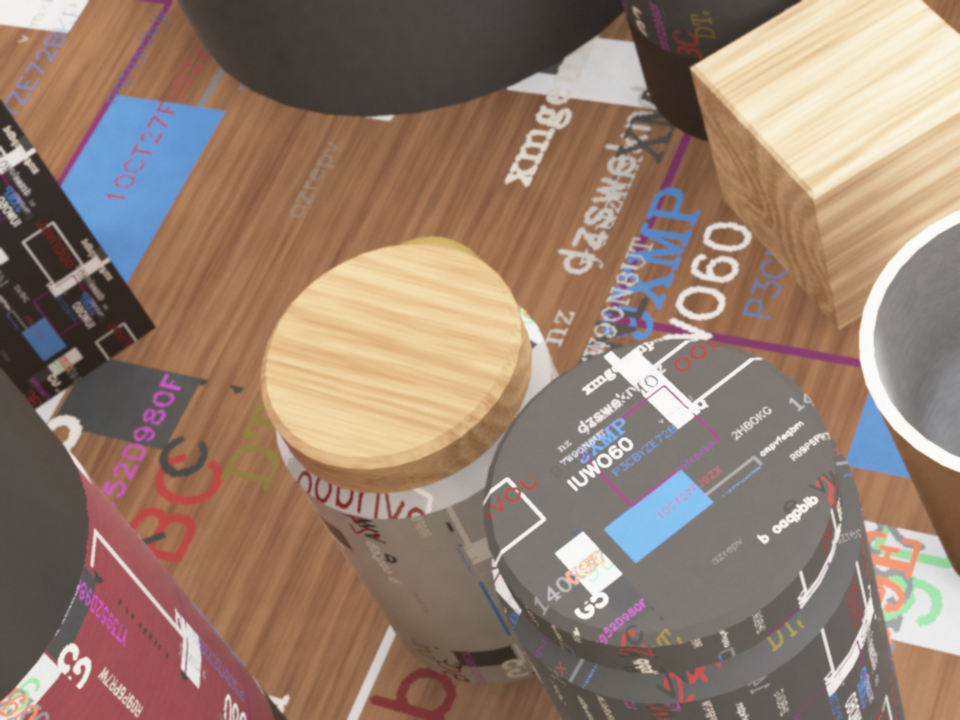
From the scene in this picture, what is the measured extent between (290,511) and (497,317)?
15.2 centimetres

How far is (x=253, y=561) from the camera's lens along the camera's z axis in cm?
57.1

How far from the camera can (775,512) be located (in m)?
0.36

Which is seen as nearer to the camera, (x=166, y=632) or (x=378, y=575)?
(x=166, y=632)

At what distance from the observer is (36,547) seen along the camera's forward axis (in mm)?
374

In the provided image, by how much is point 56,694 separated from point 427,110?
12.40 inches

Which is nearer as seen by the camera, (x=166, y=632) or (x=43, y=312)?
(x=166, y=632)

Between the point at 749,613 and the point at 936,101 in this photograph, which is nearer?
the point at 749,613

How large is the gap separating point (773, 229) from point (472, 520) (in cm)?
16.1

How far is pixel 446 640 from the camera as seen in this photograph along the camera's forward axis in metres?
0.50

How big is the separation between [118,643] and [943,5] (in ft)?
1.18

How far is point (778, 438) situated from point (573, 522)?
0.04 meters

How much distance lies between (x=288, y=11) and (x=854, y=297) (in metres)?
0.21

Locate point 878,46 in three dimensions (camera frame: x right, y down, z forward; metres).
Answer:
(0.111, -0.087, 0.537)

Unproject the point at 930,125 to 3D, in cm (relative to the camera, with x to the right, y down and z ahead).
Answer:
(12.0, -6.3, 51.7)

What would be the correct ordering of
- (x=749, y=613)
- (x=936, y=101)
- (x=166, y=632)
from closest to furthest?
(x=749, y=613), (x=166, y=632), (x=936, y=101)

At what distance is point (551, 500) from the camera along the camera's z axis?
0.37 m

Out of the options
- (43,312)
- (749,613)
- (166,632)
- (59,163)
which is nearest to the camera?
(749,613)

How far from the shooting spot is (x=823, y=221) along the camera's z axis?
52.3 cm

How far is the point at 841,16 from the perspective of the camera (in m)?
0.55

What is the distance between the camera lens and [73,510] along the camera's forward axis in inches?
15.37

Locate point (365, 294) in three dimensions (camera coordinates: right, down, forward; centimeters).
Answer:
(-2.7, -1.6, 46.5)

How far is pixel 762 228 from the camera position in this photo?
1.894 ft
